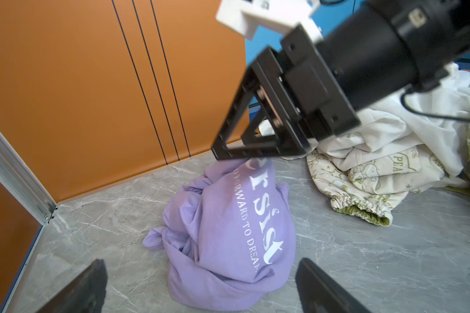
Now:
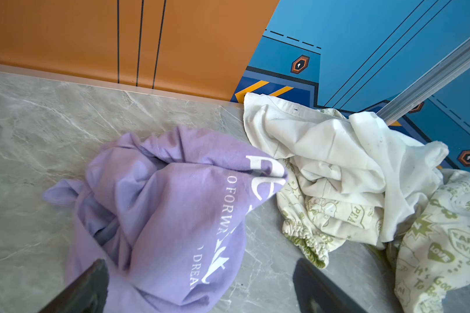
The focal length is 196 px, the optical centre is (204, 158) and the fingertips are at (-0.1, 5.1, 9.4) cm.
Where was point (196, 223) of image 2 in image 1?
[224, 208]
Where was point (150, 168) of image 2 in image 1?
[198, 196]
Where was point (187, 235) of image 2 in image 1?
[221, 217]
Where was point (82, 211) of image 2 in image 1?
[167, 239]
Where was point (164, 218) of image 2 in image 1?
[206, 215]
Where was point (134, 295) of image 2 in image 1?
[215, 280]
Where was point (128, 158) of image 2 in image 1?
[182, 196]
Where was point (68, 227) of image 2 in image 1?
[163, 261]
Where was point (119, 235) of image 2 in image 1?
[191, 244]
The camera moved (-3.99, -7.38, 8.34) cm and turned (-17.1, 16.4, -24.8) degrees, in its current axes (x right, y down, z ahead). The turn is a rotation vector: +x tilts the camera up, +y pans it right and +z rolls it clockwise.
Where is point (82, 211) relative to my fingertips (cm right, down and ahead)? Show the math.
In image 1: (167, 239)
Lens distortion: small
Corrected for the turn = (167, 239) rotated by (17.1, -16.4, 24.8) degrees = (89, 147)
Parallax in y = 147 - 211 = -64 px
Pixels from centre = 147 - 158 = -11 px
Depth = (focal length × move down - pixels from centre × move ahead) / parallax = (196 × (-7.38) - (-11) × 8.34) / (-64) = (-1446.48 - (-91.74)) / (-64) = -1354.74 / (-64) = 21.2 cm
Right of the camera ≈ -13.1 cm
Down from the camera ≈ 5.3 cm
Offset = (right, down, depth) - fingertips = (-13.1, 5.3, 21.2) - (-0.1, 5.1, 9.4) = (-13.0, 0.2, 11.8) cm
Between the fingers? no
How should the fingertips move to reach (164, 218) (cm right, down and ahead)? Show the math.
In image 1: (206, 215)
Lens distortion: small
Corrected for the turn = (206, 215) rotated by (17.1, -16.4, 24.8) degrees = (139, 141)
Parallax in y = 141 - 218 = -77 px
Pixels from centre = 141 - 158 = -17 px
Depth = (focal length × move down - pixels from centre × move ahead) / parallax = (196 × (-7.38) - (-17) × 8.34) / (-77) = (-1446.48 - (-141.78)) / (-77) = -1304.7 / (-77) = 16.9 cm
Right of the camera ≈ -3.4 cm
Down from the camera ≈ 4.9 cm
Offset = (right, down, depth) - fingertips = (-3.4, 4.9, 16.9) - (-0.1, 5.1, 9.4) = (-3.3, -0.2, 7.5) cm
Between the fingers? no
